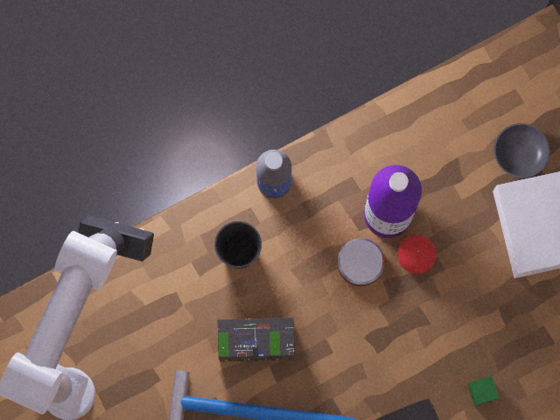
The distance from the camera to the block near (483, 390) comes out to 3.11 metres.
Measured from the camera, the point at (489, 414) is 3.14 metres away.
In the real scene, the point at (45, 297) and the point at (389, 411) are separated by 0.66 metres, point to point.
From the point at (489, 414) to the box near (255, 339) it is 0.44 metres.
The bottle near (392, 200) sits 2.94 metres from the camera.
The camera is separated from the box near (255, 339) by 3.09 metres.
